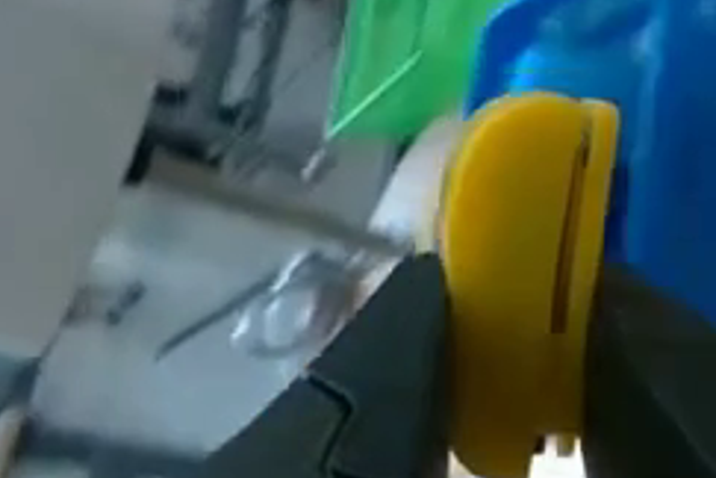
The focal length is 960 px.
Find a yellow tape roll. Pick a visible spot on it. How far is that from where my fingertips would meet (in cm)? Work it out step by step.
Where the fingertips would meet: at (535, 313), depth ≈ 11.0 cm
Yellow tape roll: at (525, 278), depth ≈ 9.3 cm
Forward = object depth - fingertip depth = 9.3 - 11.0 = -1.7 cm
Right of the fingertips ≈ -0.2 cm
Down from the fingertips ≈ -0.6 cm
Distance = sqrt(forward^2 + right^2 + down^2) = sqrt((-1.7)^2 + (-0.2)^2 + (-0.6)^2) = 1.8 cm
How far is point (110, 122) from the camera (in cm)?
30.2
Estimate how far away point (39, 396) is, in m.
3.015
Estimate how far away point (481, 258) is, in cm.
9.4
